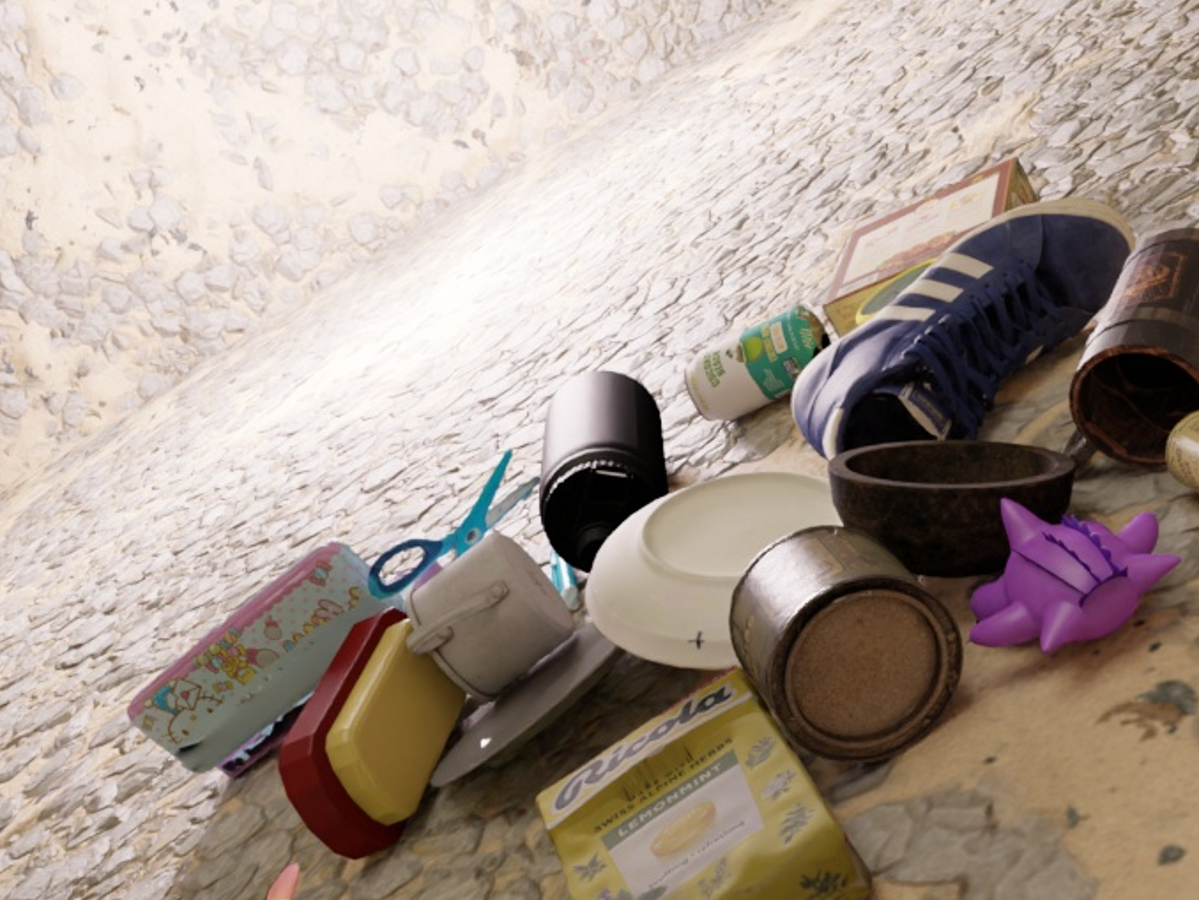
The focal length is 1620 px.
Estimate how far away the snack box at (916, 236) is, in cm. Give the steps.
Edges: (821, 306), (1021, 164)
Physical span ≈ 18.0 cm
Apparent span = √((1021 − 821)² + (306 − 164)²) = 245 px
Distance = focal length × physical span / apparent span = 1620 × 18.0 / 245 = 119.0 cm
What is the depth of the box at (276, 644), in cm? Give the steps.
Edges: (157, 744), (370, 566)
Physical span ≈ 18.6 cm
Apparent span = √((370 − 157)² + (744 − 566)²) = 278 px
Distance = focal length × physical span / apparent span = 1620 × 18.6 / 278 = 108.4 cm
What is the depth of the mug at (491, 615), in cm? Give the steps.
Edges: (414, 653), (535, 561)
Physical span ≈ 9.1 cm
Apparent span = √((535 − 414)² + (653 − 561)²) = 152 px
Distance = focal length × physical span / apparent span = 1620 × 9.1 / 152 = 97.0 cm
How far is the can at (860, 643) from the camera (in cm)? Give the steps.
Edges: (755, 557), (929, 731)
Physical span ≈ 11.2 cm
Apparent span = √((929 − 755)² + (731 − 557)²) = 246 px
Distance = focal length × physical span / apparent span = 1620 × 11.2 / 246 = 73.8 cm
